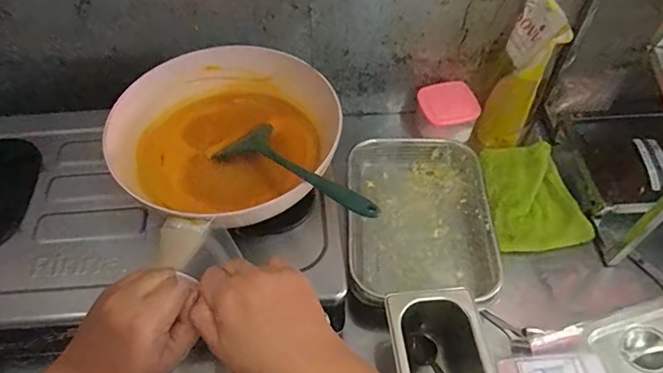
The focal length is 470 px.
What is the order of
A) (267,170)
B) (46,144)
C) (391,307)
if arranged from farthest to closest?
1. (46,144)
2. (267,170)
3. (391,307)

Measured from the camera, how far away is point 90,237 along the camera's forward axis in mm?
630

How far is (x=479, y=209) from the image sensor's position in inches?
28.24

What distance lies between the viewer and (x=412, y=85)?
87.6cm

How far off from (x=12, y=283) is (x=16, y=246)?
0.06 metres

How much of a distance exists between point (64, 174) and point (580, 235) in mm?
784

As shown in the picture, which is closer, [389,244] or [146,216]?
[146,216]

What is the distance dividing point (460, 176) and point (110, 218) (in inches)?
21.57

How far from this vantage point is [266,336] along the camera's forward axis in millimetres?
308

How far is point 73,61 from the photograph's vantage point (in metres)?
0.79

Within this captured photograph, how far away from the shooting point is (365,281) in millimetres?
699

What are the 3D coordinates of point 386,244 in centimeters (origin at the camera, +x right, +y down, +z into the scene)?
(8.6, 9.2, 74.7)

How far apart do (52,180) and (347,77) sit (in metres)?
0.51

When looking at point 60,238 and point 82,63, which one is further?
point 82,63

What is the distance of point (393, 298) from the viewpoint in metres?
0.59

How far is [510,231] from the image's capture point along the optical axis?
750mm

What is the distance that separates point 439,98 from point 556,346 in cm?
43.7

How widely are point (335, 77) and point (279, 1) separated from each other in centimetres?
16.9

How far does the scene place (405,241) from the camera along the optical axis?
75.3 cm

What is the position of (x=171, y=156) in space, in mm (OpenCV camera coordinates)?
(-226, -42, 655)

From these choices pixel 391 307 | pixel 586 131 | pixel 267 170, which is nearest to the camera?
pixel 391 307

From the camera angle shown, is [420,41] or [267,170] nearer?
[267,170]

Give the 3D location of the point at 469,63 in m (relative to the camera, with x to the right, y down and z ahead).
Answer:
(0.235, -0.211, 0.846)
